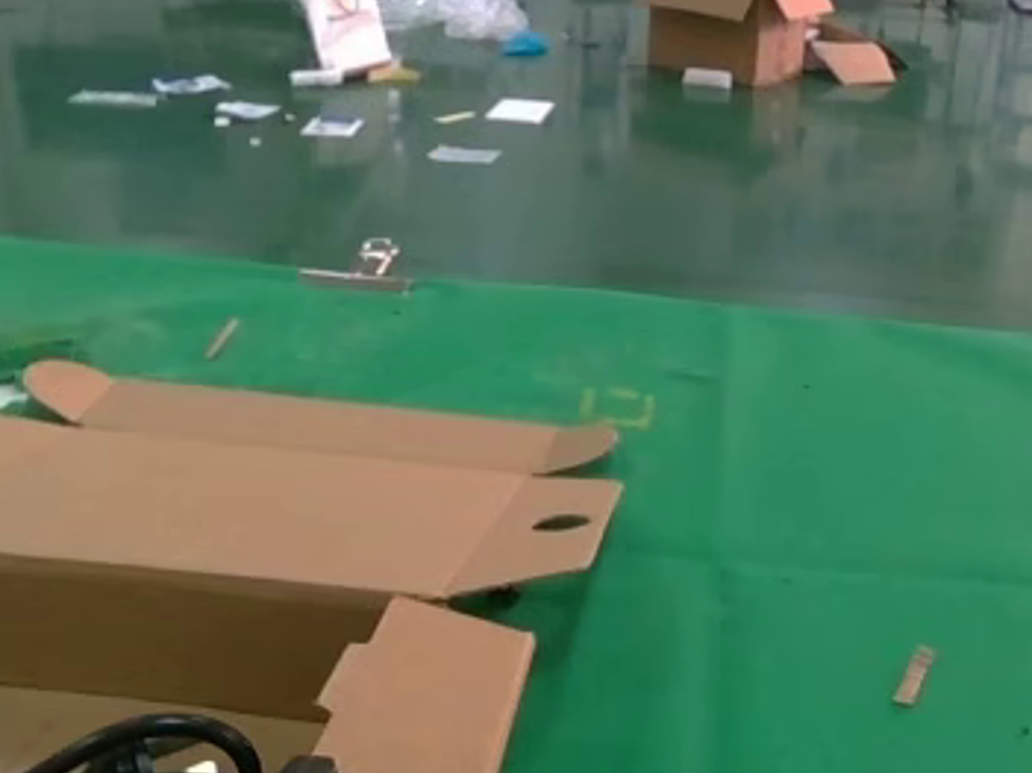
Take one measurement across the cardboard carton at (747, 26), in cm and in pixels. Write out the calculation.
Real size ≈ 56.7 cm
Edges: (651, 18), (803, 31)
Size in the image = √((803 − 651)² + (31 − 18)²) = 153 px
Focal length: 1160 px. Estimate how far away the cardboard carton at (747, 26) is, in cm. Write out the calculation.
Distance from the camera = focal length × real size ÷ size in the image = 1160 × 56.7 ÷ 153 = 429.9 cm
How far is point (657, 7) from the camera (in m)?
4.25
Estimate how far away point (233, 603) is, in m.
0.40
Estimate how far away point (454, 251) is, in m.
2.84
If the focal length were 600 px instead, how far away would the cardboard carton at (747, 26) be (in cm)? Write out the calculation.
Distance from the camera = focal length × real size ÷ size in the image = 600 × 56.7 ÷ 153 = 222.4 cm
